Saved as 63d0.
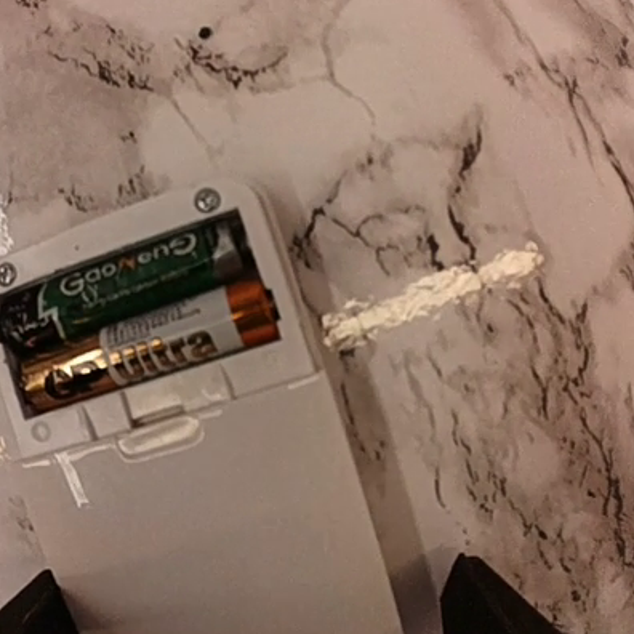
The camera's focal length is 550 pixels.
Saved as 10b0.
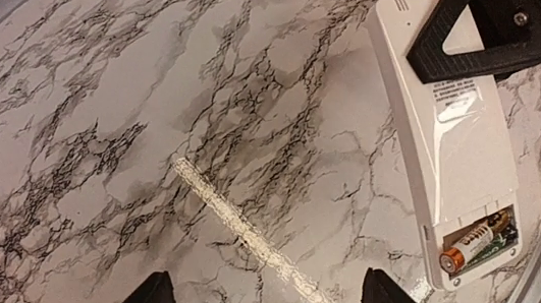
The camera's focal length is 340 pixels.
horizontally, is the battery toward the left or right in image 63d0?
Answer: Left
